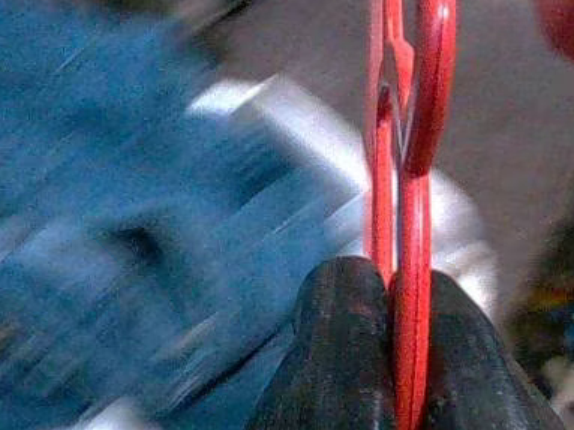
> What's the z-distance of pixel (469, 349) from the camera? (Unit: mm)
Around 67 mm
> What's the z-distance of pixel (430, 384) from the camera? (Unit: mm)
Around 66 mm
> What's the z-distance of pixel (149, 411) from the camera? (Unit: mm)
Around 194 mm
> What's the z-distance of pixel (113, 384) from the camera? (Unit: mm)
Around 192 mm
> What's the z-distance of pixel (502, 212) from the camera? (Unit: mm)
Around 503 mm
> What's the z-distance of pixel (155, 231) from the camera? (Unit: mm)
Around 226 mm
